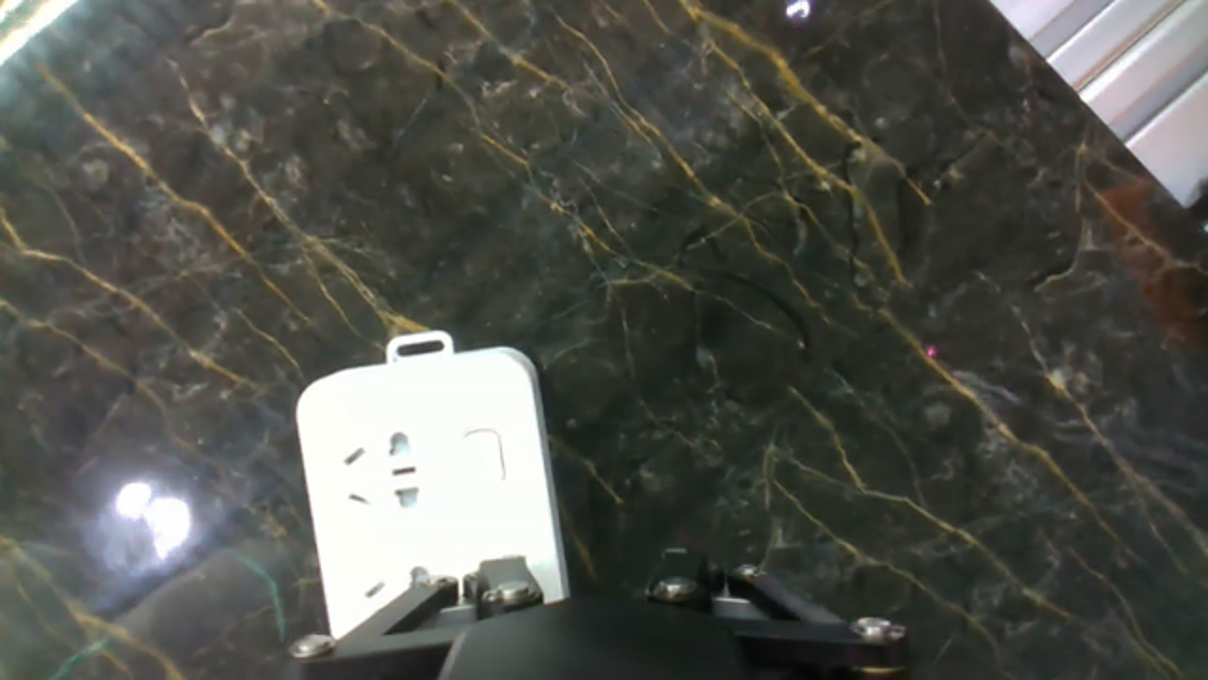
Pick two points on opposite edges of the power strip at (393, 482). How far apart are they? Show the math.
Actual size ≈ 7.2 cm
Edges: (310, 495), (547, 458)
Apparent size = √((547 - 310)² + (495 - 458)²) = 240 px
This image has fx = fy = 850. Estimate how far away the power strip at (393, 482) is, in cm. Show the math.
Distance = focal length × actual size / apparent size = 850 × 7.2 / 240 = 25.5 cm
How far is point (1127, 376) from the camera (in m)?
0.289
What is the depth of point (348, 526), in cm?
26.0
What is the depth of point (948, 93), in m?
0.286
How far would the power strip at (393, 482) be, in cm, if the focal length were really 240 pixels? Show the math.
Distance = focal length × actual size / apparent size = 240 × 7.2 / 240 = 7.2 cm
